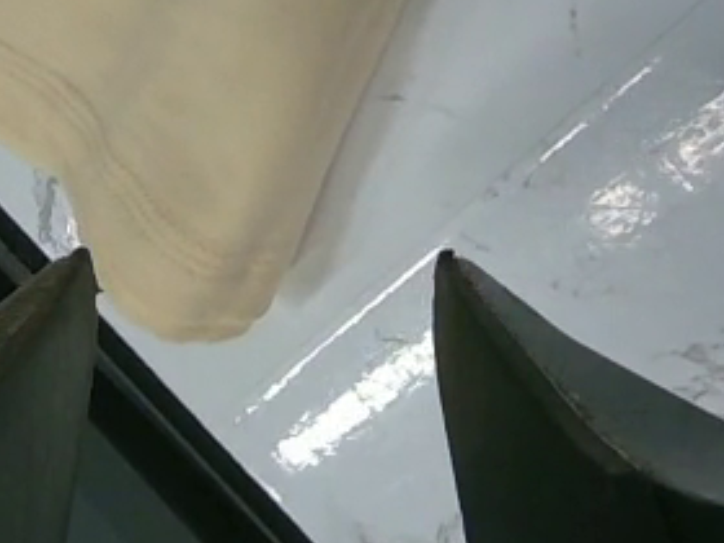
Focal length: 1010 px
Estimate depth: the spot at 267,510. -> 30.2 cm
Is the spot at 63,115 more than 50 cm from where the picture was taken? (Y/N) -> N
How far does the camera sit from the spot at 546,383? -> 10.1 cm
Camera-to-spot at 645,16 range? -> 17.4 cm
